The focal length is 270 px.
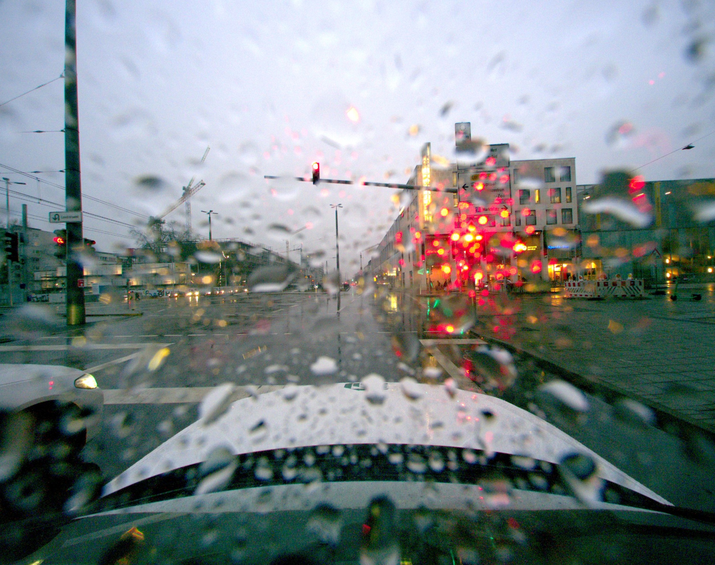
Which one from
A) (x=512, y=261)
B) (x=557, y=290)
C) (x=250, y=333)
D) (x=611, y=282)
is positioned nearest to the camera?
(x=250, y=333)

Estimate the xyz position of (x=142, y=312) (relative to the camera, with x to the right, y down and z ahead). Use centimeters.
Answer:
(-1092, 154, 1325)

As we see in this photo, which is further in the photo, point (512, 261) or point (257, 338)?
point (512, 261)

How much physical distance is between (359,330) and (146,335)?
6.28m

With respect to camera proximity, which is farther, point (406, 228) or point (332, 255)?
point (406, 228)

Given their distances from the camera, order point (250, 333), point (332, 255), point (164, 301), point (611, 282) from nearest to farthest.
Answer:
point (250, 333)
point (611, 282)
point (332, 255)
point (164, 301)

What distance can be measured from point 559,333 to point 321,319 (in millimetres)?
34608

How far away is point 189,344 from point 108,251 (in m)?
7.59

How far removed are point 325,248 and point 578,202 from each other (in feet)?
108

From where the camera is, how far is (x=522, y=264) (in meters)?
47.8

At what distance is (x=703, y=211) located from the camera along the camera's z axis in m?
46.7

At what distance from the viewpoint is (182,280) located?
6908cm

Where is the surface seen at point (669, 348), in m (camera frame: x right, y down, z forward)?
(5.75, 1.24, 5.01)

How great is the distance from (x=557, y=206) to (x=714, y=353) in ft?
21.5

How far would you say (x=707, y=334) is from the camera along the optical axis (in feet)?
19.1

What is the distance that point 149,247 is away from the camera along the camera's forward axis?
241 ft

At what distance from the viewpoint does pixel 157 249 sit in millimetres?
79773

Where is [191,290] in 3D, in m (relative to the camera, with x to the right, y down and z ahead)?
(-42.43, 2.35, 66.34)

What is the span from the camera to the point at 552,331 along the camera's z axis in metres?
7.15

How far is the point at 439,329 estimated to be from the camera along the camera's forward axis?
8141 mm

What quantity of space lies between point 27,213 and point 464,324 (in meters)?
15.7

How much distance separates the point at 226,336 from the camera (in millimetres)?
7739
